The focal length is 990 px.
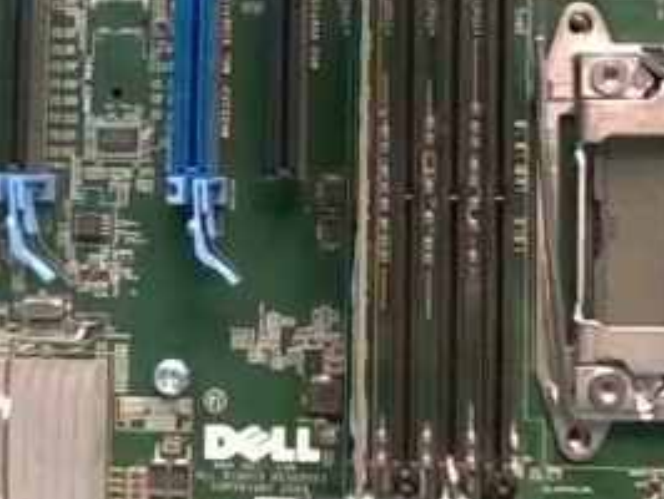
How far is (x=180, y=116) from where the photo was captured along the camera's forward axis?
0.728 feet

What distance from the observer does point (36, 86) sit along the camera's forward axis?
0.224 metres

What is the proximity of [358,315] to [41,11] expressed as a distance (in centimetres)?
10.2

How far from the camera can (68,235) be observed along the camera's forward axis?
0.759ft

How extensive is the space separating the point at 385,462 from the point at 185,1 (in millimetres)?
114

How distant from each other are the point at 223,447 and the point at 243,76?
8.7cm

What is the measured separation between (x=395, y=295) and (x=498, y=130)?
0.044m

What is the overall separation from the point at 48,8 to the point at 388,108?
0.083m

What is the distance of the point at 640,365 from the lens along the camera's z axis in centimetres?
22.4

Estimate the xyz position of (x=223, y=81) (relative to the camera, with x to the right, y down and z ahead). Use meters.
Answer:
(-0.026, -0.040, 0.229)

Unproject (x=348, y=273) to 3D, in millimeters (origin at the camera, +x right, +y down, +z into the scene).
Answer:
(4, 5, 229)

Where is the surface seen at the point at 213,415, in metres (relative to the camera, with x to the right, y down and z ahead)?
(-0.028, 0.038, 0.233)

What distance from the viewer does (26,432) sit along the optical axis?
8.82 inches

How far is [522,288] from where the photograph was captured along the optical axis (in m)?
0.227

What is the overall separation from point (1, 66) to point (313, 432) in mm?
113

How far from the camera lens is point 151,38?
229 millimetres

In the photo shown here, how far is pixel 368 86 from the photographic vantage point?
0.225 m

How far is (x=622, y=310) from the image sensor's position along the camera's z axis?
0.740 feet
